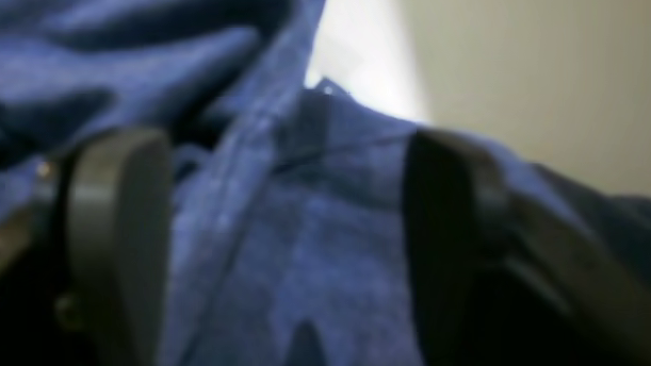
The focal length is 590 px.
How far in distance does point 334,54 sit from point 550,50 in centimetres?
8.4

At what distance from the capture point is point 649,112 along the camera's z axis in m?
0.226

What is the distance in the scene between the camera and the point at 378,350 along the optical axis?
0.174m

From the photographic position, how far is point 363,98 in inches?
8.66

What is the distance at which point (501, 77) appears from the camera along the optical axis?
228mm

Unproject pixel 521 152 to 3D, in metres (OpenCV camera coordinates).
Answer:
(0.070, -0.011, 0.216)

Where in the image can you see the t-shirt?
(25, 35)

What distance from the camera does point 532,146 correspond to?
218 millimetres

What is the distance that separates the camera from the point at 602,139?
0.723 feet

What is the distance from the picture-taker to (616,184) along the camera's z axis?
0.214 metres

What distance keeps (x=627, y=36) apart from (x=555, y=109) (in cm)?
4.7

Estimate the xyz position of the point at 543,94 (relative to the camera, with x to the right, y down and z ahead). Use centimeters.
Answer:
(8.1, -3.3, 22.7)

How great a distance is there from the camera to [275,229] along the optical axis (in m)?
0.171
